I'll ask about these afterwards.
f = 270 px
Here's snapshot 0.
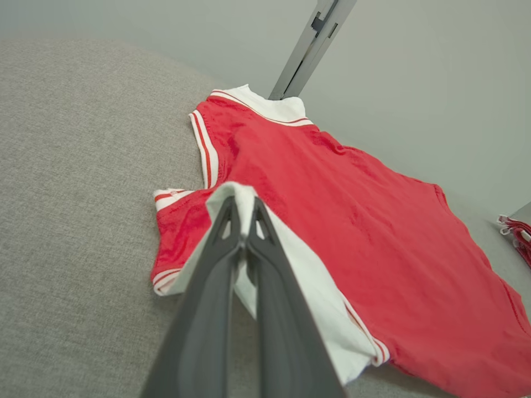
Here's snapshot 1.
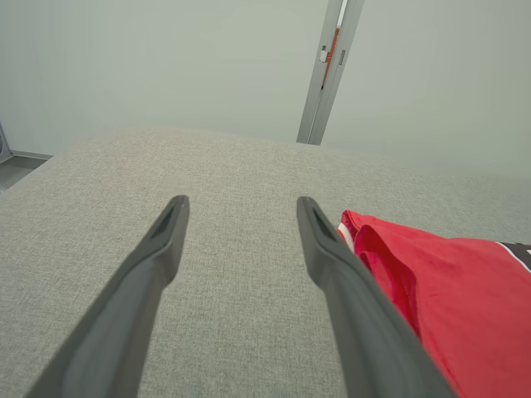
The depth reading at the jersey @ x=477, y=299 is 8 inches.
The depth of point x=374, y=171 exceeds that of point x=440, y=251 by 7 inches.
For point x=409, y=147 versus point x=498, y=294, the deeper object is point x=409, y=147.
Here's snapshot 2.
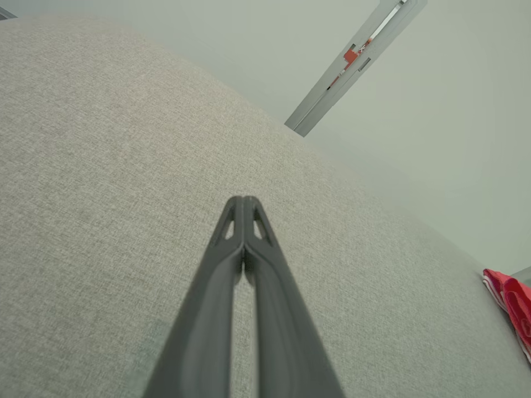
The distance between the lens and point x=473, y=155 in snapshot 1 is 32 inches.
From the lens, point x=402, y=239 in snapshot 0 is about 13 inches away.
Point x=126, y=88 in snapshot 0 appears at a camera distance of 11 inches.
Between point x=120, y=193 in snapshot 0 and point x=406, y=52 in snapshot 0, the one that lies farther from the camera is point x=406, y=52 in snapshot 0.
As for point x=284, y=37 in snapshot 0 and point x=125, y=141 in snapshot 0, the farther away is point x=284, y=37 in snapshot 0.
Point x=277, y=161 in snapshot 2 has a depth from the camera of 13 inches.
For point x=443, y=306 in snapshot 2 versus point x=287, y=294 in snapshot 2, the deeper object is point x=443, y=306 in snapshot 2.
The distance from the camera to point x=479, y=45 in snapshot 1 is 26 inches.
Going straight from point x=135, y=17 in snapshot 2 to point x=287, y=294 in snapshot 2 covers 32 inches.
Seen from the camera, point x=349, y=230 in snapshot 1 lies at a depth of 11 inches.
